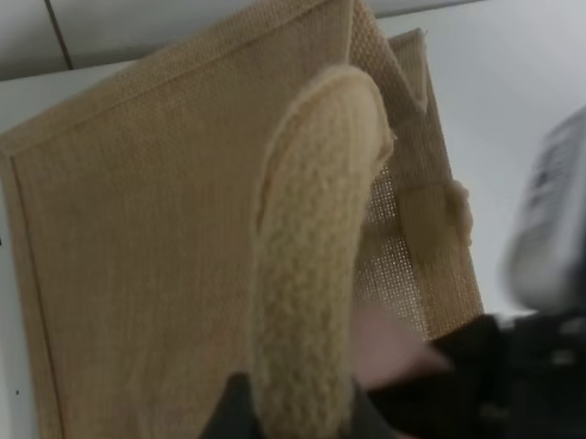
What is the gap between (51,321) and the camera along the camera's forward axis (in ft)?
1.415

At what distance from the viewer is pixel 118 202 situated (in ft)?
1.348

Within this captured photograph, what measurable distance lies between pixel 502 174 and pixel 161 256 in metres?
0.229

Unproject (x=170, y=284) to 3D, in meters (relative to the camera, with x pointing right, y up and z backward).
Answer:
(-0.066, -0.035, -0.386)

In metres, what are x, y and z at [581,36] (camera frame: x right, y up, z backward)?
(0.198, 0.125, -0.512)

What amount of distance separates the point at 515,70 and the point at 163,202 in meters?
0.258

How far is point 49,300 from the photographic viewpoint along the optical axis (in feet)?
1.422

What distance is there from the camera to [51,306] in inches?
17.03

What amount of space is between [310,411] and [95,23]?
438 mm

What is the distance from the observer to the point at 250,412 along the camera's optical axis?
0.103 metres

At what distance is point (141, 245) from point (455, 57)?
0.801 ft

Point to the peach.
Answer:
(391, 347)

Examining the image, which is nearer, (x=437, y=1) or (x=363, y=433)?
(x=363, y=433)

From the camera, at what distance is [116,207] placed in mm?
412

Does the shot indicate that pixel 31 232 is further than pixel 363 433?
Yes

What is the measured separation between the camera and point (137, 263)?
15.78 inches

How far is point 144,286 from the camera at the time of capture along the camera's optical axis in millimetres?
396
